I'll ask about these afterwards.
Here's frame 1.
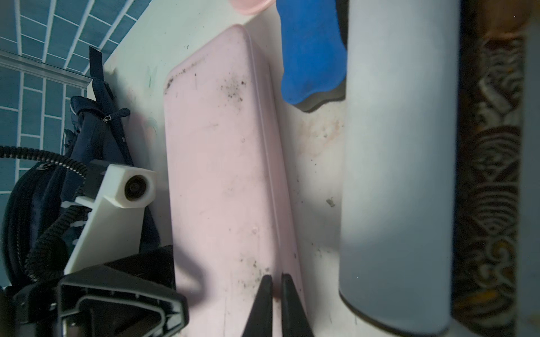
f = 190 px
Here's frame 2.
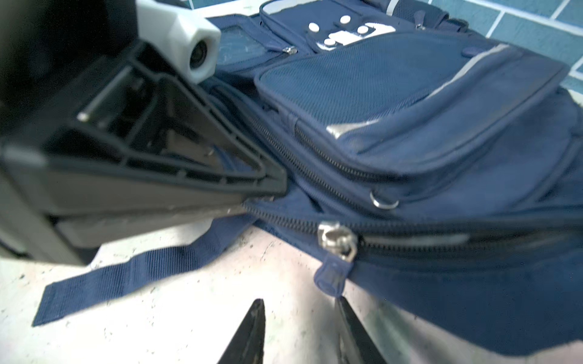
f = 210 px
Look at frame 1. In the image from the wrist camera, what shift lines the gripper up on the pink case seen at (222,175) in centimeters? 3.1 cm to the left, 3.5 cm up
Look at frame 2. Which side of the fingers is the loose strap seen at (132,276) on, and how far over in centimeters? 11.6 cm to the left
